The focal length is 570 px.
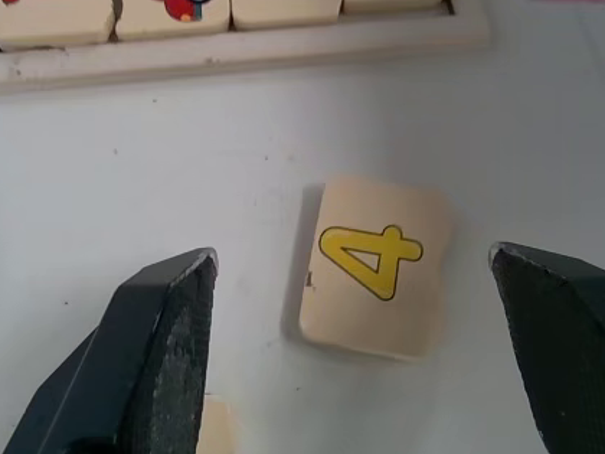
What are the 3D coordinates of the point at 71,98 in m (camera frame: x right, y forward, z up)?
(-0.054, 0.131, 0.030)

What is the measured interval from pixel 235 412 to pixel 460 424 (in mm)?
44

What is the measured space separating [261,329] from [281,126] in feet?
0.155

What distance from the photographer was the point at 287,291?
119mm

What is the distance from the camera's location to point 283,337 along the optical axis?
11.5 centimetres

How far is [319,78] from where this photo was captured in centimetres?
13.7

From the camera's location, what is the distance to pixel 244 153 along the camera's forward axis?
129mm

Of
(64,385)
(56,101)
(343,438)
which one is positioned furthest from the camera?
(56,101)

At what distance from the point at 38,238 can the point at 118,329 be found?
6.2cm

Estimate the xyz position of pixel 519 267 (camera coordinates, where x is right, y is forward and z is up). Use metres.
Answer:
(0.034, 0.089, -0.006)

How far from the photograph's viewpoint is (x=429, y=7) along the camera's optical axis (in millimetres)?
146

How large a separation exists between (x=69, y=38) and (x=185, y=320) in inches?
3.46

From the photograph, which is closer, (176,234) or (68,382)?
(68,382)

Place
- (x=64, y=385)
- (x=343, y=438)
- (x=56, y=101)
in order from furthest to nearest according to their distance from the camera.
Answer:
(x=56, y=101), (x=343, y=438), (x=64, y=385)

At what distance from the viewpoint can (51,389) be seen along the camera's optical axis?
61 mm

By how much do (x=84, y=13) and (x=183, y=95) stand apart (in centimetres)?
3.1

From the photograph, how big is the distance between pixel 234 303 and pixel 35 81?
0.070m

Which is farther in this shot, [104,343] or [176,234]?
[176,234]

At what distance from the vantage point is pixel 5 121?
0.127 m

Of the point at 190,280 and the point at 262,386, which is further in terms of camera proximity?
the point at 262,386

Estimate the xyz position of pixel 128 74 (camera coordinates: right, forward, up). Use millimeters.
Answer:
(-41, 132, 36)

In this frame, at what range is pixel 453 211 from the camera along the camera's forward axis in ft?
0.419

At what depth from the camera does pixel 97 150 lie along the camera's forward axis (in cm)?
12.7
